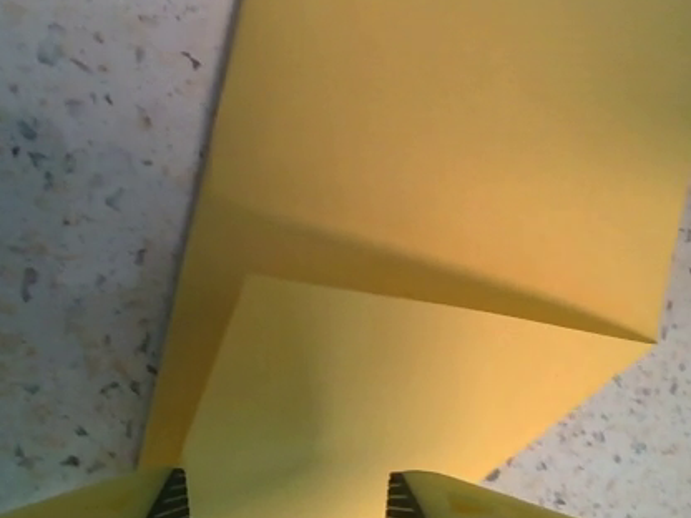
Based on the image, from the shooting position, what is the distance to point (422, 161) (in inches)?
4.90

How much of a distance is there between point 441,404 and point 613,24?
0.09m

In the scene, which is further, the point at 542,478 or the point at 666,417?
the point at 666,417

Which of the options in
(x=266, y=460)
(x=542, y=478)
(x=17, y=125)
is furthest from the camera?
(x=542, y=478)

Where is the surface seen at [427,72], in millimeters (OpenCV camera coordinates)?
(15, -35, 123)

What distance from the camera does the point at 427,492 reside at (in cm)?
8.2

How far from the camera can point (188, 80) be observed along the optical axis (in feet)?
0.33

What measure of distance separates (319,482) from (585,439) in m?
0.08

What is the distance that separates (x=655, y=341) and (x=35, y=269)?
0.467 ft

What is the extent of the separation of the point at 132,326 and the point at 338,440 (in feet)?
0.14

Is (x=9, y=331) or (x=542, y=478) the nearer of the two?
(x=9, y=331)

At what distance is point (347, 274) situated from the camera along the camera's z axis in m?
0.12

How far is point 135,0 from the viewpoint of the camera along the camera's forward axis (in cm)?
9.6

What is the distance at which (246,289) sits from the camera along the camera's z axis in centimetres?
10.8

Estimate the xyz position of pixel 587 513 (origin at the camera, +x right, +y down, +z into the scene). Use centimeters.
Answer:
(5.9, 6.3, 16.5)

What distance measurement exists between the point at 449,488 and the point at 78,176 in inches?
2.70

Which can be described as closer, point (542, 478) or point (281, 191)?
point (281, 191)

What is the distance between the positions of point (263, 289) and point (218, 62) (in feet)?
0.12

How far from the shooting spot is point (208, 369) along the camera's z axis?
0.10 meters

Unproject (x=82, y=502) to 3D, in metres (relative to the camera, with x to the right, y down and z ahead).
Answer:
(-0.032, 0.029, 0.074)

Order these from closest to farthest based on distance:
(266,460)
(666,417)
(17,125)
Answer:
(17,125), (266,460), (666,417)

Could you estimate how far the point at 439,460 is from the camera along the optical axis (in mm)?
129

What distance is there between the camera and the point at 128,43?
0.315 ft
